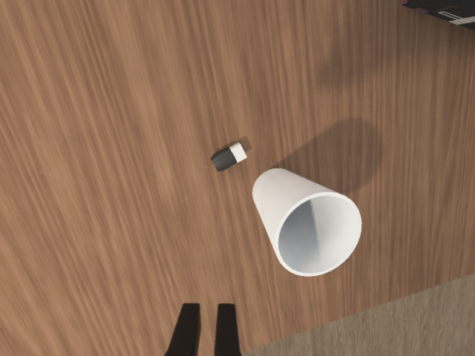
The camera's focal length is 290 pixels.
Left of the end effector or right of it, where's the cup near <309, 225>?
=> right
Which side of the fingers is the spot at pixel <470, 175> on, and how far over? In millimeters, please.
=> right by 338
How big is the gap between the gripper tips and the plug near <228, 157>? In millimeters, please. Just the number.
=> 196
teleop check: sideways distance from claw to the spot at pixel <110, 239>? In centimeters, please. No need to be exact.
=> left by 13
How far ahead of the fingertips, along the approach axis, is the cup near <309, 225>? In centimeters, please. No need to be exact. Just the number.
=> 18
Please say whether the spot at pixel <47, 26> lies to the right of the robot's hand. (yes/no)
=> no
